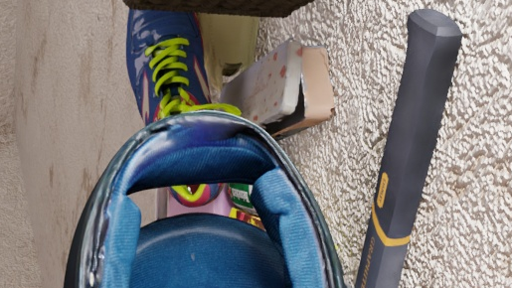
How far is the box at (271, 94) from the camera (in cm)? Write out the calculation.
Opposite edges: (221, 95), (334, 96)
Physical span across the line of sight ≈ 11.6 cm
Span in pixels = √((334 − 221)² + (96 − 95)²) = 113 px
Focal length ≈ 910 px
Depth = focal length × physical span ÷ span in pixels = 910 × 11.6 ÷ 113 = 93.4 cm
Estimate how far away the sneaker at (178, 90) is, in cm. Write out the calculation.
Opposite edges: (134, 10), (210, 202)
Physical span across the line of sight ≈ 21.3 cm
Span in pixels = √((210 − 134)² + (202 − 10)²) = 206 px
Depth = focal length × physical span ÷ span in pixels = 910 × 21.3 ÷ 206 = 94.1 cm
